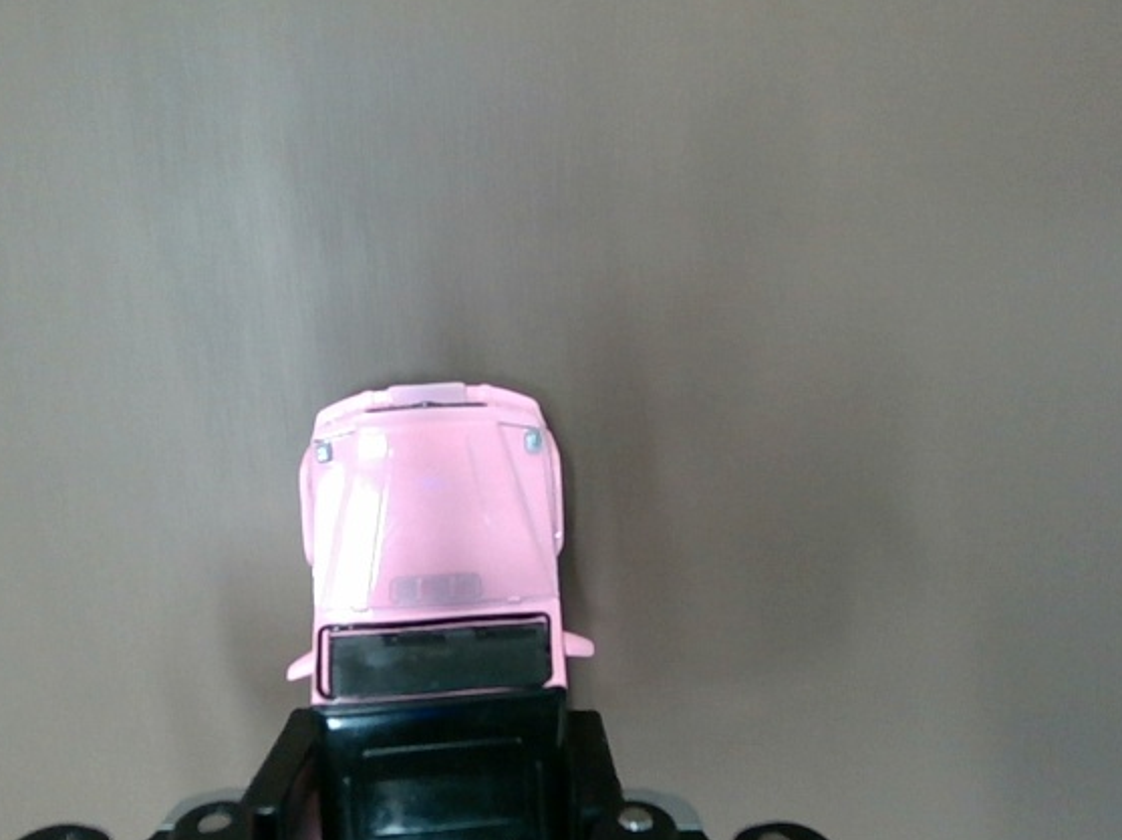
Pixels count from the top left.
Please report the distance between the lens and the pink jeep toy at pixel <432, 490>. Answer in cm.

~15 centimeters

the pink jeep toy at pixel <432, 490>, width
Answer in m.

~0.05 meters

